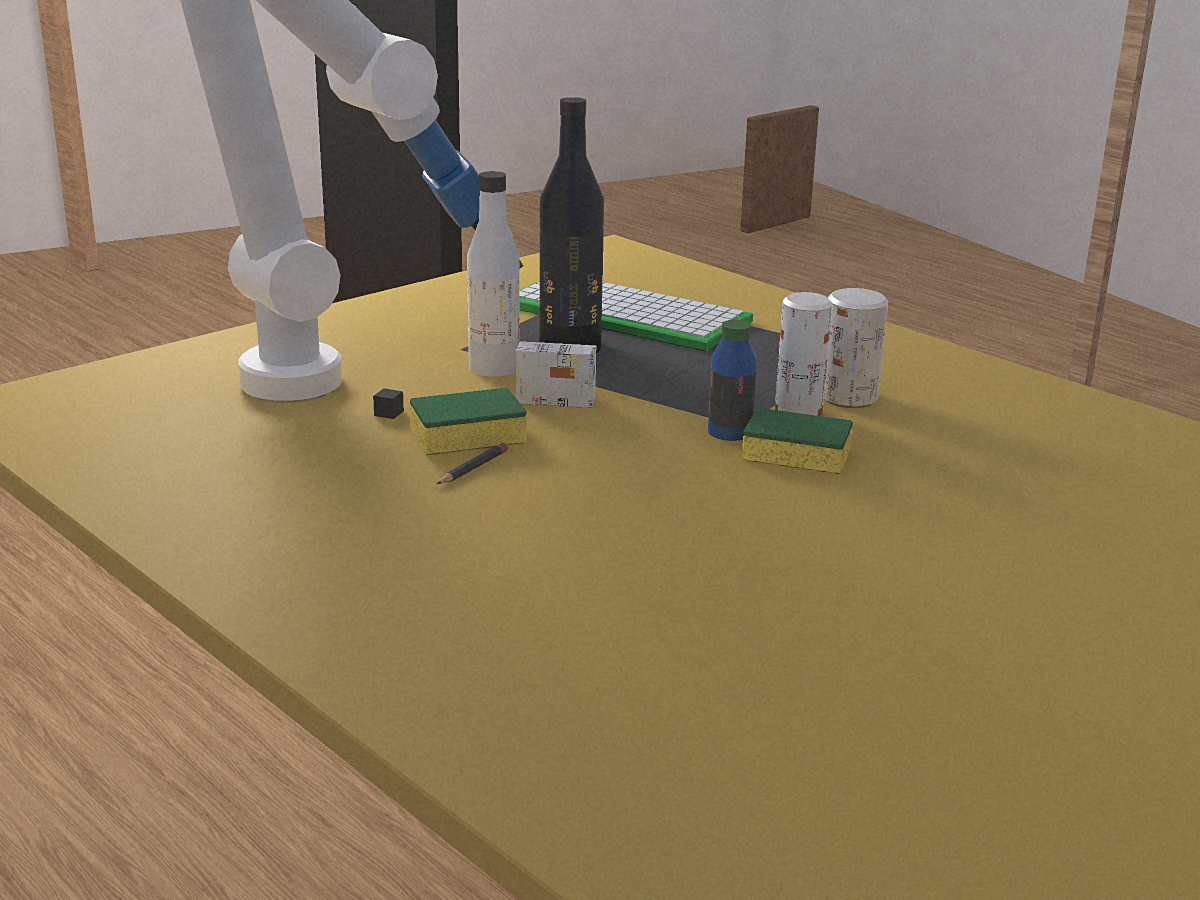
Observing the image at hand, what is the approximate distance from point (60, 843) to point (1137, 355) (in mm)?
3048

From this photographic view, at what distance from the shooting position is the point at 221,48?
4.880ft

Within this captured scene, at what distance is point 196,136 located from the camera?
4826 mm

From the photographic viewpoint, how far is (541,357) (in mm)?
1640

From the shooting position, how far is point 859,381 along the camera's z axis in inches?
65.24

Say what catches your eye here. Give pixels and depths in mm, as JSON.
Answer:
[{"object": "sponge", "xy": [797, 440], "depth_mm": 1512}, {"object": "can", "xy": [855, 347], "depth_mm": 1640}]

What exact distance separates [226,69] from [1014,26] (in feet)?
12.174

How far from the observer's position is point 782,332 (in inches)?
63.36

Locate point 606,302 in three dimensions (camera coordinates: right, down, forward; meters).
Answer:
(0.008, -0.191, 1.937)

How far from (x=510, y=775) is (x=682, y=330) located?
89.6cm

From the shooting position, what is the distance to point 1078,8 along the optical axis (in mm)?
4437

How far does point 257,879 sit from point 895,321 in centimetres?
272.9

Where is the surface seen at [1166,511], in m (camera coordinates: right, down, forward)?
(0.551, 0.060, 1.453)

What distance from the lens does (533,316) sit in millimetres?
1934

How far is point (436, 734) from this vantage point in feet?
3.585

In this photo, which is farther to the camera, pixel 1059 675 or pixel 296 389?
pixel 296 389

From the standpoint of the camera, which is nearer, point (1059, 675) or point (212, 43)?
point (1059, 675)

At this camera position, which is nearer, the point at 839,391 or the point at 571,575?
the point at 571,575
